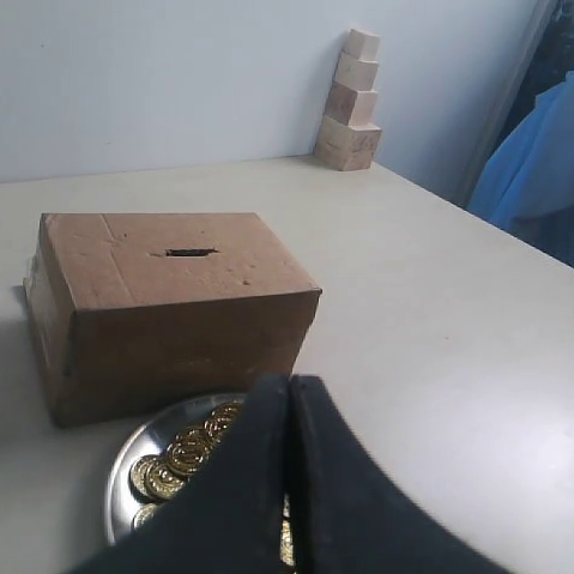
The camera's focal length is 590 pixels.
**Where in 3D space is the coins, relative to the camera? Use the camera axes x right, y down, z forward and give the answer in cm.**
[-7.5, 13.6, 41.4]

